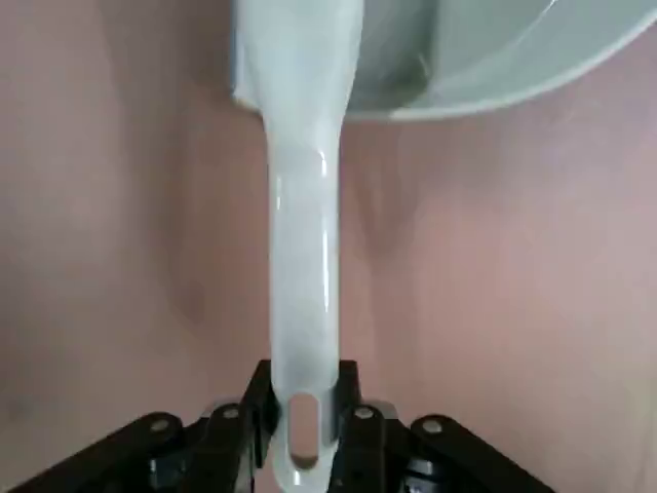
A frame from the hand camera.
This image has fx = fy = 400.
**Question:** How much further from the camera does point (122, 386) appear to be than the brush at (304, 248)?
**Answer:** Something like 11 cm.

**Question:** Camera-to-point (628, 366) range?
**Answer:** Around 27 cm.

**Question:** Work out how far point (329, 146) is from the camera's viewpoint.
**Answer:** Point (329, 146) sits about 12 cm away.

**Question:** What's the distance to point (151, 418) from the camera position?
**Answer:** The depth is 10 cm.

**Question:** Is the separation between point (361, 217) and the camera under 12 cm? Reply YES or NO.
**Answer:** NO

**Question:** Work out how far point (484, 277) is from the camera's viewpoint.
**Answer:** I'd estimate 24 cm.

